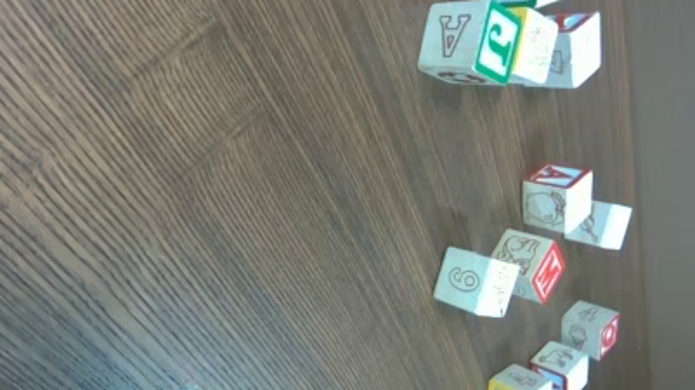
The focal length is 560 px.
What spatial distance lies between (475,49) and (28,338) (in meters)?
0.21

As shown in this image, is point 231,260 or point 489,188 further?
point 489,188

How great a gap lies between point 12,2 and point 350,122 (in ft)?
0.45

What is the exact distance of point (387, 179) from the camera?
269 mm

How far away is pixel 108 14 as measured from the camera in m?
0.16

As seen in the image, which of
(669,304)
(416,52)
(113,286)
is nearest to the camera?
(113,286)

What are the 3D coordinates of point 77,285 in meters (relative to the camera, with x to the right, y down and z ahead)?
(-0.087, 0.029, 0.170)

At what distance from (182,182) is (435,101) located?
142mm

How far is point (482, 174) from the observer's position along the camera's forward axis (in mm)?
328

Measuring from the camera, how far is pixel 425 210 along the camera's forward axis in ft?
0.97

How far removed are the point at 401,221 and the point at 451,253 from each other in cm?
4.6

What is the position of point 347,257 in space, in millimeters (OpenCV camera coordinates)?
(-1, 29, 260)

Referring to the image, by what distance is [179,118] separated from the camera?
0.612ft

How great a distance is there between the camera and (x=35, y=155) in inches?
6.09

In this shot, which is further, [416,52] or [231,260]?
[416,52]

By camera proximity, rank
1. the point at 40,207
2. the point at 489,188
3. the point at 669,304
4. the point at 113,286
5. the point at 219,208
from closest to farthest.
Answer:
1. the point at 40,207
2. the point at 113,286
3. the point at 219,208
4. the point at 489,188
5. the point at 669,304

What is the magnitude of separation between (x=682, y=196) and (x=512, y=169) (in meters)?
0.22

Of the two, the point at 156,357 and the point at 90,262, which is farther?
the point at 156,357

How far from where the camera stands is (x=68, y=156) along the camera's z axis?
0.16 metres

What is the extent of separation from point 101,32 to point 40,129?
0.112 ft

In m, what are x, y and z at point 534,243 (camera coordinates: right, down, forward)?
(0.107, 0.029, 0.341)

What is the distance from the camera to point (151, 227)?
0.609ft

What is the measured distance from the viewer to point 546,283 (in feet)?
1.14
